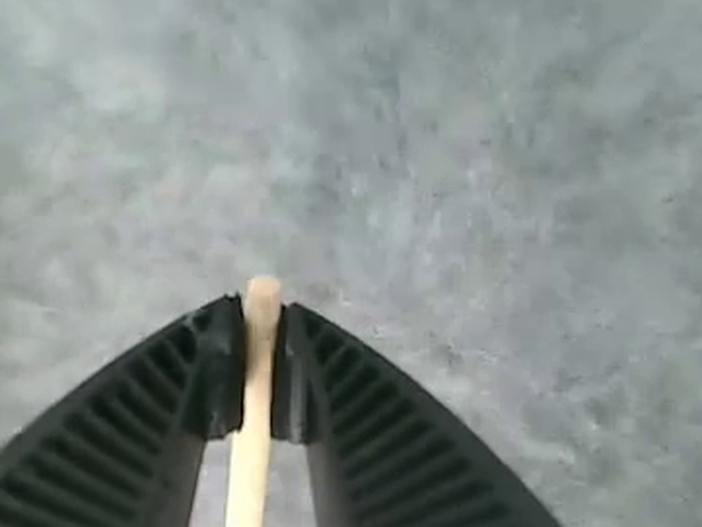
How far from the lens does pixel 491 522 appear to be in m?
0.090

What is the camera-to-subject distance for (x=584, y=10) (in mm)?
175

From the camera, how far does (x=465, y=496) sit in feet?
0.304

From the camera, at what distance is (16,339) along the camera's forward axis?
210mm

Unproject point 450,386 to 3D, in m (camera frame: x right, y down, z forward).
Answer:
(0.022, 0.028, 0.203)

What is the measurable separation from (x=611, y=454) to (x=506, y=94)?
0.085 meters

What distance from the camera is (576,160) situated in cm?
18.4

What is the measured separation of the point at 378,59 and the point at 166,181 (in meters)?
0.055

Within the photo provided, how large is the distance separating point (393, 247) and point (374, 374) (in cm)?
8.3

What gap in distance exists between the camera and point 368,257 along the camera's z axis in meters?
0.196

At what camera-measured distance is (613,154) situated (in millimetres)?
183

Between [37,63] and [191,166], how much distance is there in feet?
0.134

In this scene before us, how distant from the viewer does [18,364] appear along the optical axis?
8.36 inches

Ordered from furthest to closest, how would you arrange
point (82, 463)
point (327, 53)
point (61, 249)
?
point (61, 249) > point (327, 53) > point (82, 463)

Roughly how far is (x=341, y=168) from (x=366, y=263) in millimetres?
22

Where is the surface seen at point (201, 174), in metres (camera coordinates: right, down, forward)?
(-0.033, -0.020, 0.194)

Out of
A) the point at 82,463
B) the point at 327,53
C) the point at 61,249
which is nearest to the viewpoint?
the point at 82,463

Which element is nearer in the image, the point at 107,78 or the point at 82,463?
the point at 82,463

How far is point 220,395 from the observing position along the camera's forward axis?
116 millimetres

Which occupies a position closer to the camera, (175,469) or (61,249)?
(175,469)

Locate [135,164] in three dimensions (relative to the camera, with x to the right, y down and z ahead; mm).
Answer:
(-49, -22, 195)

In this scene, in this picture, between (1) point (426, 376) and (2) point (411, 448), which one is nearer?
(2) point (411, 448)

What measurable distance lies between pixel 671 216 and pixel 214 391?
0.374 feet
